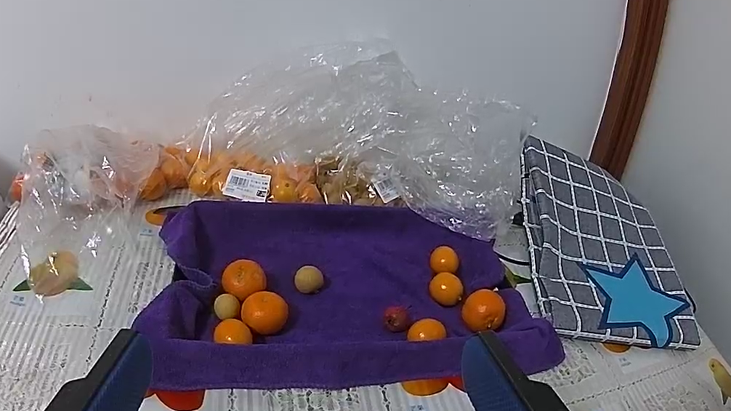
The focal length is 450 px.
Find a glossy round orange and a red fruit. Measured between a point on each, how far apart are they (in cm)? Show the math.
Glossy round orange: at (264, 312), depth ≈ 37.2 cm
Red fruit: at (397, 318), depth ≈ 38.9 cm
Difference in the image plane ≈ 11.8 cm
Depth difference = 38.9 − 37.2 = 1.7 cm
Distance = √(difference in the image plane² + depth difference²) = √(11.8² + 1.7²) = 11.9 cm
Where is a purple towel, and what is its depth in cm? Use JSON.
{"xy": [369, 253], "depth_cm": 49.2}
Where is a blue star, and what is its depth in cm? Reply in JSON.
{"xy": [635, 302], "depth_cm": 41.8}
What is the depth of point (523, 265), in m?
0.506
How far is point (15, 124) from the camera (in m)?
0.584
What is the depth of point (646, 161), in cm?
62.6
